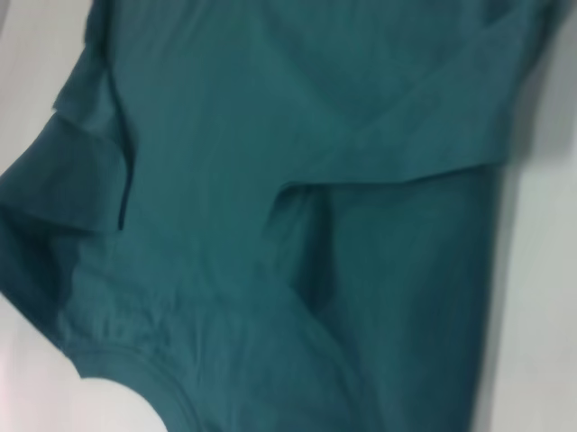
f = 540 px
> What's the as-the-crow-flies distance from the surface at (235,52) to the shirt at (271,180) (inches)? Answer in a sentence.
distance from the surface at (235,52) to the shirt at (271,180) is roughly 4.6 inches
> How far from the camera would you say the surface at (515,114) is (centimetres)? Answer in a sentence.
The distance from the camera to the surface at (515,114) is 25.3 centimetres.
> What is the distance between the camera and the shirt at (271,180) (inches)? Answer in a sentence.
The range from the camera to the shirt at (271,180) is 13.9 inches.
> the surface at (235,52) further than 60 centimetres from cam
No
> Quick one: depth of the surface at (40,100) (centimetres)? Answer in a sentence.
The distance from the camera to the surface at (40,100) is 64.7 centimetres.
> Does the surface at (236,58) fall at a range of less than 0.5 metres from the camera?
Yes
